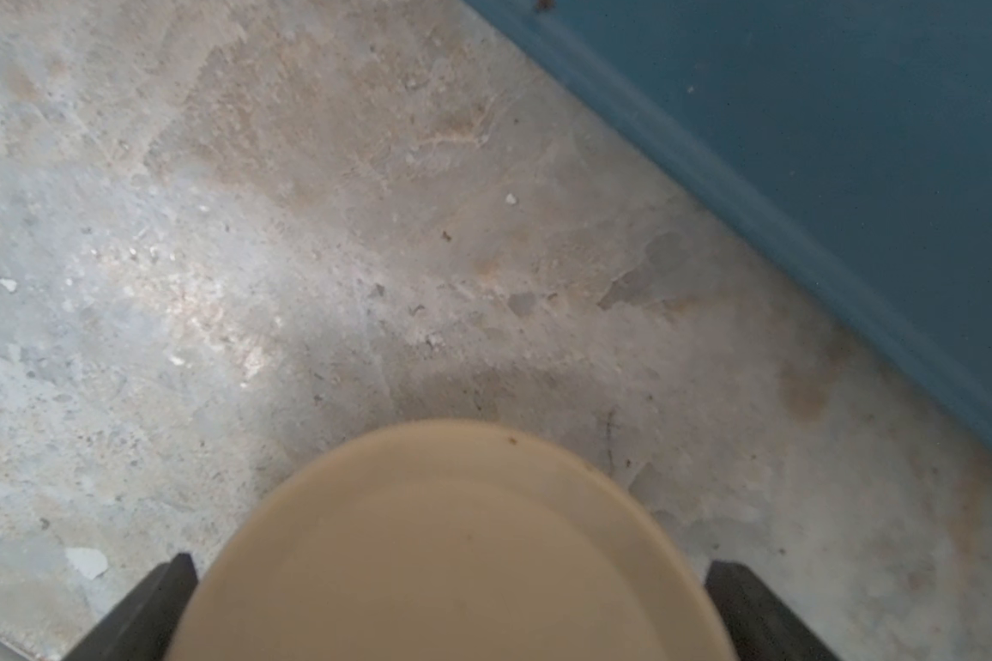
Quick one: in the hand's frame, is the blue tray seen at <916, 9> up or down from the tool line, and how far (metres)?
0.079 m up
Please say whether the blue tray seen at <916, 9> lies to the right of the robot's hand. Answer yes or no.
yes
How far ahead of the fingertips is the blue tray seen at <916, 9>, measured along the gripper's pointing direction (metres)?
around 0.048 m
